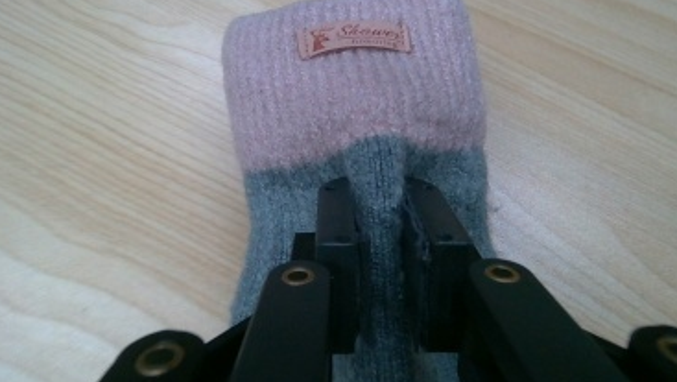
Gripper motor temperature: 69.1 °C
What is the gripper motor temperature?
The gripper motor temperature is 69.1 °C.

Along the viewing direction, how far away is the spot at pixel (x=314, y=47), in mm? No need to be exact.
94

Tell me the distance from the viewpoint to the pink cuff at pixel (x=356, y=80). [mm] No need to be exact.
94

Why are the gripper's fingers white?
They aren't white; they're black.

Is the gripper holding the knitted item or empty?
The gripper is holding a pinched fold of the knitted item between its fingers.

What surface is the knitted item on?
A light wood-grain surface.

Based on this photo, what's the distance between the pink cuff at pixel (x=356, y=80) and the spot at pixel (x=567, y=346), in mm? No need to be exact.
67

